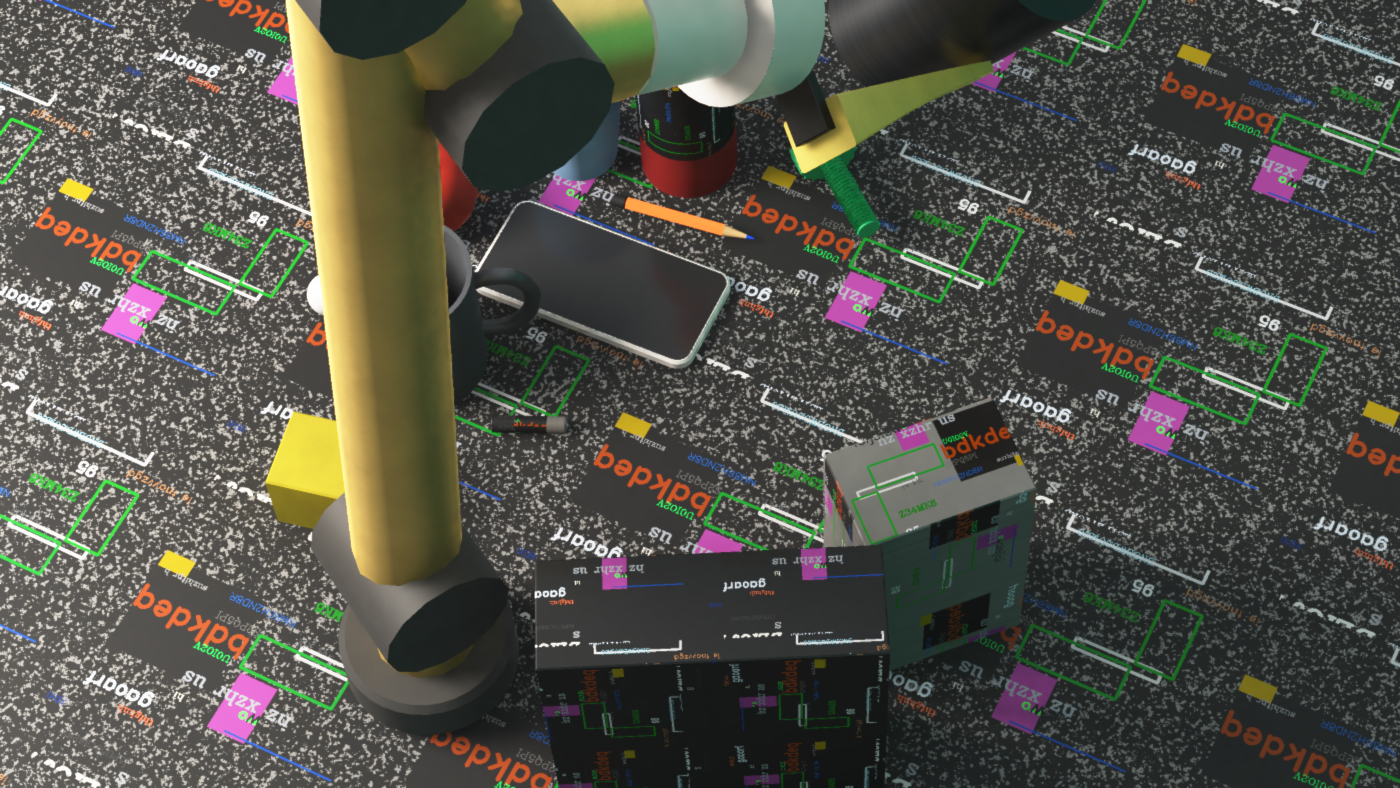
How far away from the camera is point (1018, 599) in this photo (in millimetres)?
1659

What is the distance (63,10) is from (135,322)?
0.251 metres

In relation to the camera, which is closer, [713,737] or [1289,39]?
[713,737]

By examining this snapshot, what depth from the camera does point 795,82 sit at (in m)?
1.359

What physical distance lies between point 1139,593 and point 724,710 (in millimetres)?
302

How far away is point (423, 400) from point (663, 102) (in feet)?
1.324

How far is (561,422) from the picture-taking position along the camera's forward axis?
175.5 centimetres

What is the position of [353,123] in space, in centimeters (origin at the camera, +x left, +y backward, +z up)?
(14.3, -123.1, 11.2)

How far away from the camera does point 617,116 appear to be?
1.818 meters

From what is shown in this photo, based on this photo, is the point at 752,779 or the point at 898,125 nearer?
the point at 752,779

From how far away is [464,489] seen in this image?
1.747 meters

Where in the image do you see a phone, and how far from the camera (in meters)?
[608,284], 1.806 meters

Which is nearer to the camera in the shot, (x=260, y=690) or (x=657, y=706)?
(x=657, y=706)

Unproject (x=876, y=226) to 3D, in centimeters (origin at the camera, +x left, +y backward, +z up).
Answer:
(-10.7, -180.6, 10.2)

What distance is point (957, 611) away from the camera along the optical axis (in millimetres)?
1643

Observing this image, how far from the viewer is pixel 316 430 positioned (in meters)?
1.714

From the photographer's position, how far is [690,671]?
4.842 feet

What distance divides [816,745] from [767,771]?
41 mm
